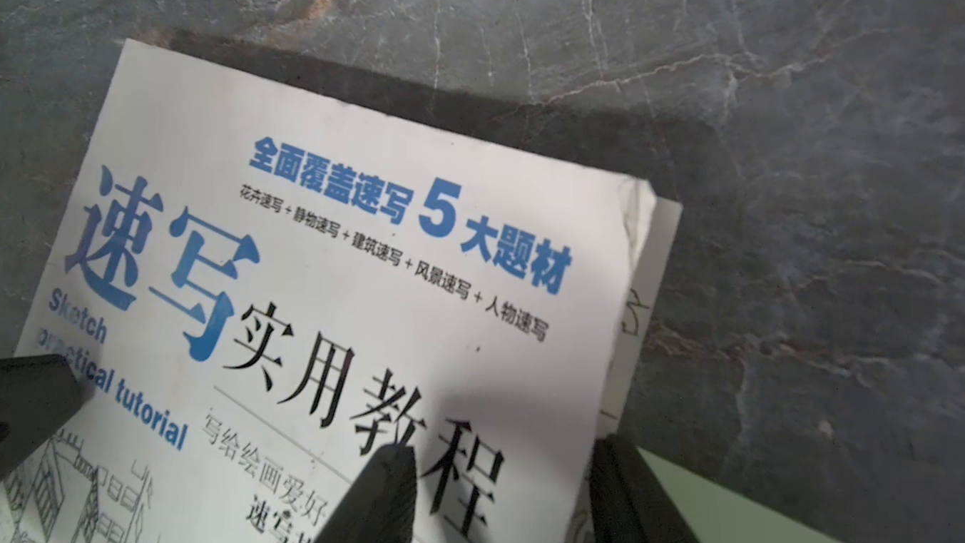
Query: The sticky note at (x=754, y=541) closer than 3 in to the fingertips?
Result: yes
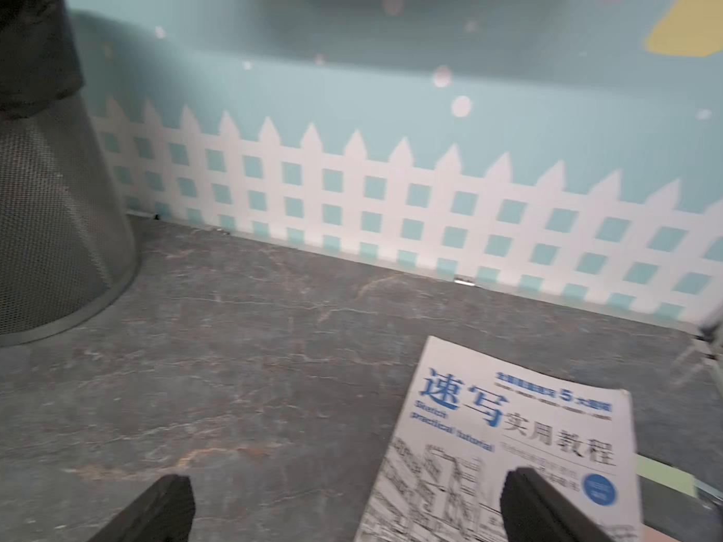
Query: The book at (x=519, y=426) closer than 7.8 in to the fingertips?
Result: no
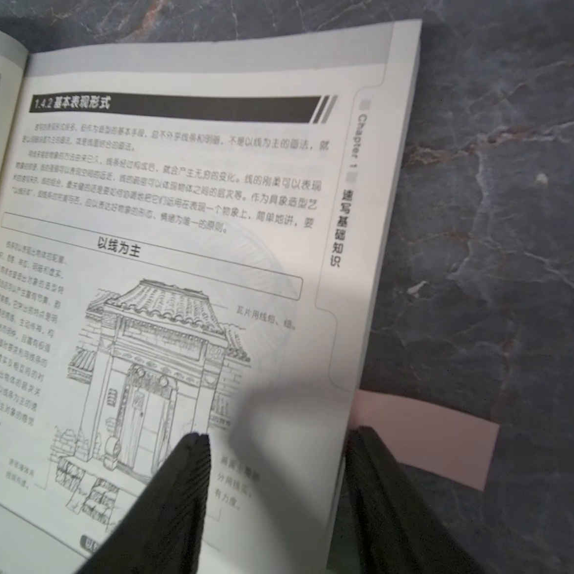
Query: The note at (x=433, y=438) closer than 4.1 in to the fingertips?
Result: yes
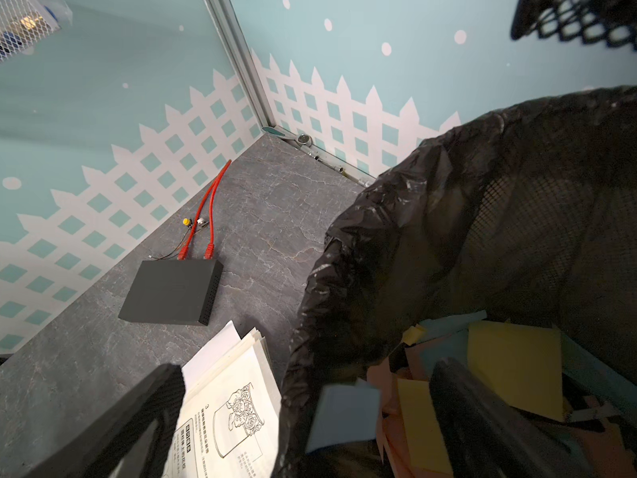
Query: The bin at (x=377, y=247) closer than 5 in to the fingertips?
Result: yes
